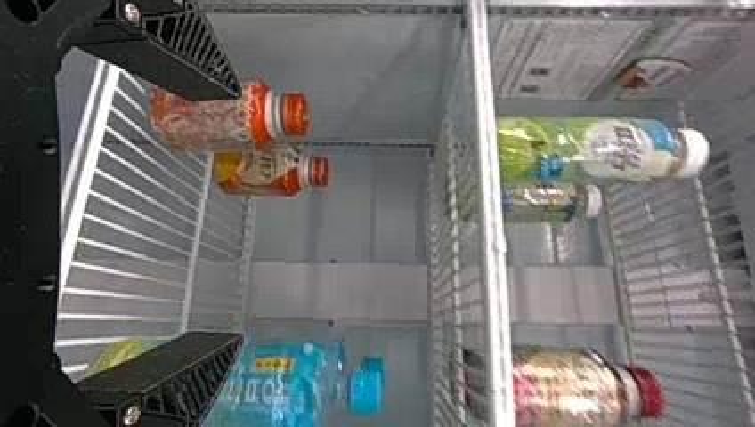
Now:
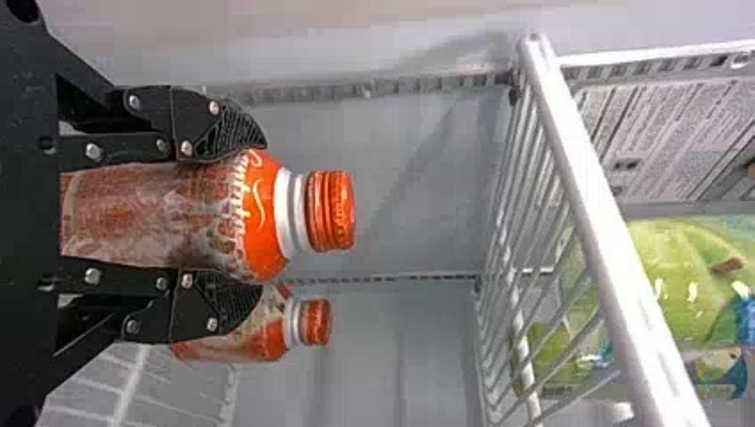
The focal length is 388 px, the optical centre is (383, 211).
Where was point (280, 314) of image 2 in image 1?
[296, 164]
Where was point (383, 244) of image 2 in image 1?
[365, 117]
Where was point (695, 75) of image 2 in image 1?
[581, 18]
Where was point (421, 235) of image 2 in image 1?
[394, 112]
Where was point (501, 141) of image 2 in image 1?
[454, 51]
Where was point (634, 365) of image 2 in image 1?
[478, 179]
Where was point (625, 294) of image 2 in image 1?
[482, 152]
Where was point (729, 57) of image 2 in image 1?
[601, 10]
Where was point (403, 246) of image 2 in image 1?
[380, 119]
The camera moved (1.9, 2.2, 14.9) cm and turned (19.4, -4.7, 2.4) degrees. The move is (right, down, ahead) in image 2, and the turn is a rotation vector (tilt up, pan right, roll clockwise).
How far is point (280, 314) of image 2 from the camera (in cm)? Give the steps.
Same point in image 1: (296, 164)
Lens distortion: small
With the camera's turn undone = (296, 164) rotated by (-19.4, 4.7, -2.4) degrees = (329, 300)
Parallax in x = 329 - 280 = 49 px
Pixels from centre = 329 - 383 = -54 px
Depth = (focal length · move right - pixels from centre · move ahead) / parallax = (388 · 1.9 - (-54) · 14.9) / 49 = (737.2 - (-804.6)) / 49 = 1541.8 / 49 = 31.5 cm
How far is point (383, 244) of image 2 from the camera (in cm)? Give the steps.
Same point in image 1: (365, 117)
Lens distortion: small
With the camera's turn undone = (365, 117) rotated by (-19.4, 4.7, -2.4) degrees = (396, 250)
Parallax in x = 396 - 383 = 13 px
Pixels from centre = 396 - 383 = 13 px
Depth = (focal length · move right - pixels from centre · move ahead) / parallax = (388 · 1.9 - 13 · 14.9) / 13 = (737.2 - 193.7) / 13 = 543.5 / 13 = 41.8 cm
